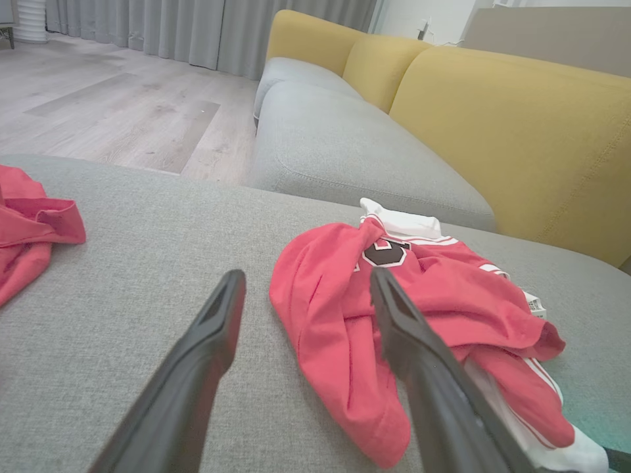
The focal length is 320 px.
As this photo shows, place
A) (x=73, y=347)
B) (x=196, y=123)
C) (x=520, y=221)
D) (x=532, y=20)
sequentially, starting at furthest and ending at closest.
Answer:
1. (x=196, y=123)
2. (x=532, y=20)
3. (x=520, y=221)
4. (x=73, y=347)

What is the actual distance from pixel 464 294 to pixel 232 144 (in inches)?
61.91

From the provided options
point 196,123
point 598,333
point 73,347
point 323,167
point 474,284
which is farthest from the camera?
point 196,123

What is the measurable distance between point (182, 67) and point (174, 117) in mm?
1619

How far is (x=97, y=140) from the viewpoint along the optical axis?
4.191ft

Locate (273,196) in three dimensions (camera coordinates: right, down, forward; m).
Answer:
(-0.058, -0.054, 0.439)

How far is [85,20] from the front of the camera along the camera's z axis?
2968 mm

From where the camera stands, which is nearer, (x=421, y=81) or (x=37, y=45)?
(x=421, y=81)

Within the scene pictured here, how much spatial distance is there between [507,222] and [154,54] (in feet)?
11.939

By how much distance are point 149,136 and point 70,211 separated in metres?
1.395

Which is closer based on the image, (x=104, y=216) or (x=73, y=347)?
(x=73, y=347)

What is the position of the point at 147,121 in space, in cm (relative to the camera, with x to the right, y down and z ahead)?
(-84.0, -57.8, 159.5)

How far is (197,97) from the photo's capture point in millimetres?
2220

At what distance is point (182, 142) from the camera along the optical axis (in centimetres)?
148.6

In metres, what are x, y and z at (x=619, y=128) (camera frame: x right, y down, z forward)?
(0.586, -0.209, 0.619)

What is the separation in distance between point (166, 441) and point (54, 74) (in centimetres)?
257.0

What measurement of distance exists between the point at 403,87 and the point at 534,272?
4.445ft

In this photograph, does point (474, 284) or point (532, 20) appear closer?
point (474, 284)

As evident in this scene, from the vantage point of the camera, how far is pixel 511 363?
217 mm

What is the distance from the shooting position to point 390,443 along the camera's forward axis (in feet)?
0.514

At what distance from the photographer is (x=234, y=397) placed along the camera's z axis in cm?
18.5

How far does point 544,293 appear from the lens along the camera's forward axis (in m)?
0.382

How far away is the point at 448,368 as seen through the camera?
69mm
